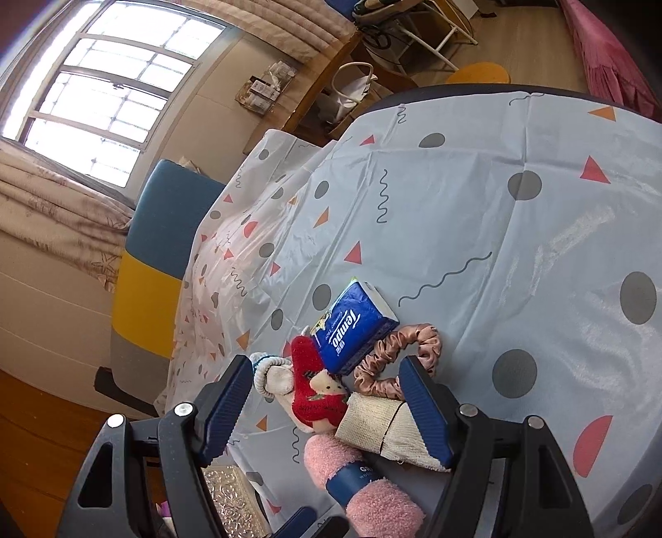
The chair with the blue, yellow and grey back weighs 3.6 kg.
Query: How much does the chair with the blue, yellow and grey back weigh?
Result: The chair weighs 3.6 kg.
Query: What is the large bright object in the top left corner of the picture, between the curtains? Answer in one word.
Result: Window
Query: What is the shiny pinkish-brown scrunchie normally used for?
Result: Tying back hair
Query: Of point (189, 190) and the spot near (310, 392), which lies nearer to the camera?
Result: The spot near (310, 392)
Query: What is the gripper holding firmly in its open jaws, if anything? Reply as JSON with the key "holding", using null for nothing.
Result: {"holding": null}
